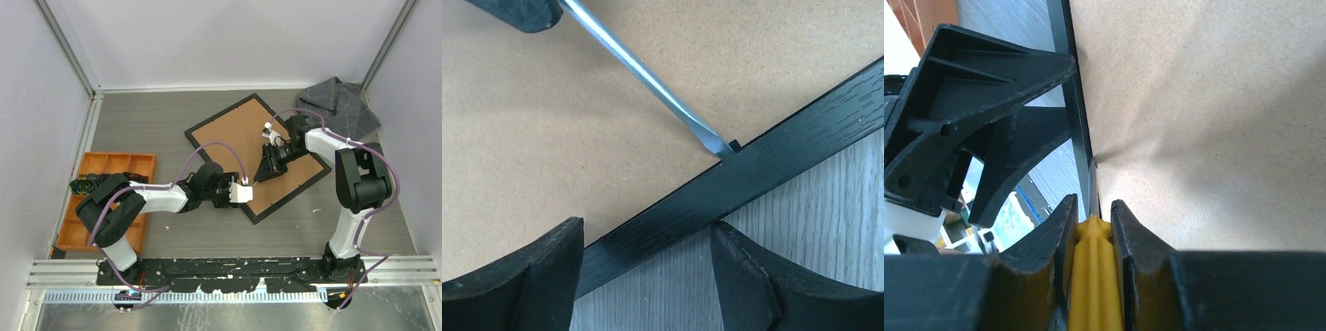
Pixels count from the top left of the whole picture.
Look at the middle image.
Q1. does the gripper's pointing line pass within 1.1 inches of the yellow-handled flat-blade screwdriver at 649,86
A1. nope

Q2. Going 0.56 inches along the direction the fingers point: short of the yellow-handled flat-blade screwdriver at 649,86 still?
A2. yep

